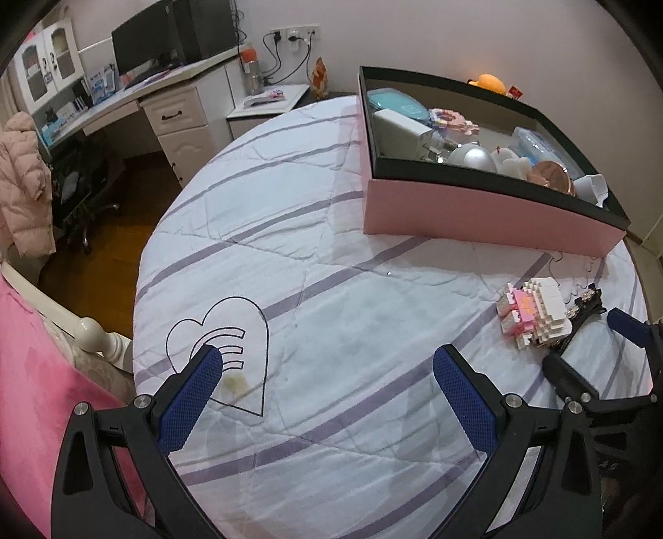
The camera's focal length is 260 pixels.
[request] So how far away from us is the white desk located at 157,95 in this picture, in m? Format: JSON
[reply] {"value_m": 0.658}
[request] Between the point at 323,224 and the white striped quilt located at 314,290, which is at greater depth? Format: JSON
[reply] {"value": "point at 323,224"}
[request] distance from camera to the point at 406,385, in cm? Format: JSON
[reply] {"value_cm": 11.4}
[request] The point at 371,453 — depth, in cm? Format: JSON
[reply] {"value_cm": 9.7}
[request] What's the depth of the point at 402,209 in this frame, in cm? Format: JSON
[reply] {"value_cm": 14.7}
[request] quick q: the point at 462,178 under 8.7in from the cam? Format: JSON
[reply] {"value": true}
